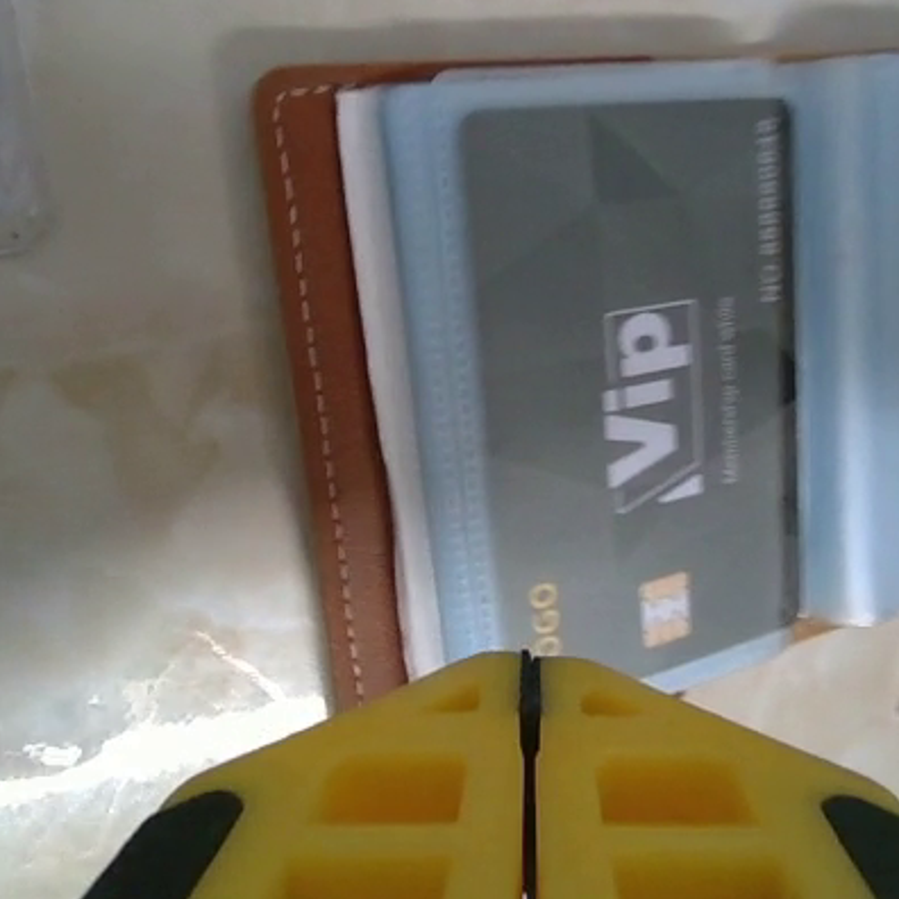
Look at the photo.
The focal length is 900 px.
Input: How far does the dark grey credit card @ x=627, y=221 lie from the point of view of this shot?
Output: 0.123 metres
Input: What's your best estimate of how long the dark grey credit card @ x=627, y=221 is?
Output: 0.083 metres
